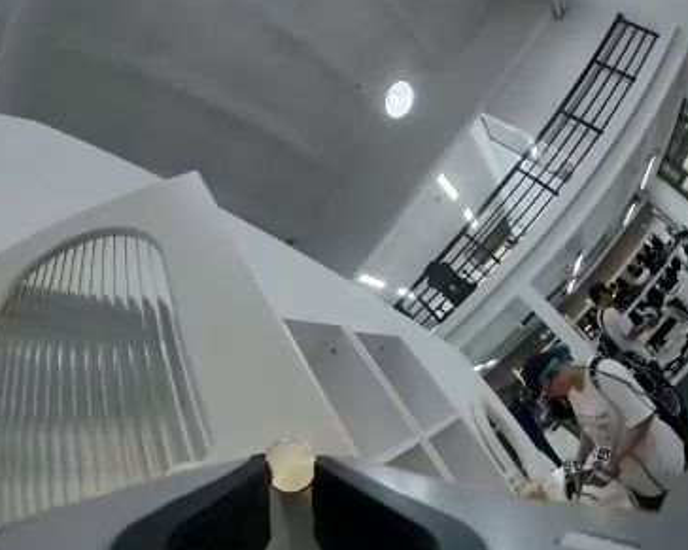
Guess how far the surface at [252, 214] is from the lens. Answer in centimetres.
I'd say 487.4 centimetres.
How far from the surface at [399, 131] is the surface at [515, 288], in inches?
About 127.7 inches.
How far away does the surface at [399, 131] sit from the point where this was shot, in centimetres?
That's 502.8 centimetres.
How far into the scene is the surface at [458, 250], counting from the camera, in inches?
That's 200.2 inches.
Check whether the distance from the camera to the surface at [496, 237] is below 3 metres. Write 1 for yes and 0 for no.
0
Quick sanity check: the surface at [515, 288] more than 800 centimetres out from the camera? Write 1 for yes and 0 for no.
0
